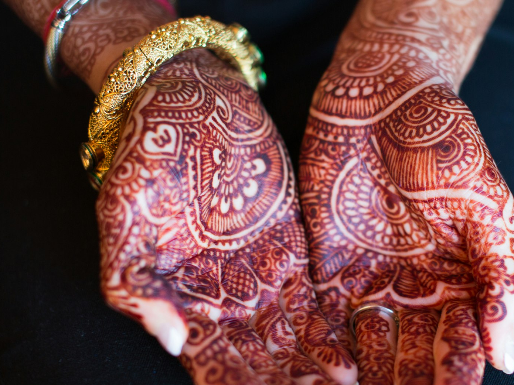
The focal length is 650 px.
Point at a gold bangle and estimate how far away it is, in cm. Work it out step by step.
Position in the image: (147, 65)
Edges: (80, 145), (235, 24)
Span in pixels = √((235 - 80)² + (145 - 24)²) = 197 px
Real span ≈ 7.7 cm
Distance from the camera = focal length × real span / span in pixels = 650 × 7.7 / 197 = 25.4 cm
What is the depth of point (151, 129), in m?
0.229
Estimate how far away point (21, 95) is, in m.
0.313
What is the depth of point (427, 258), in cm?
26.3
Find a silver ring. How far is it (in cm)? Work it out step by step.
Position in the image: (371, 307)
Edges: (348, 321), (395, 311)
Span in pixels = √((395 - 348)² + (321 - 311)²) = 48 px
Real span ≈ 1.9 cm
Distance from the camera = focal length × real span / span in pixels = 650 × 1.9 / 48 = 25.7 cm
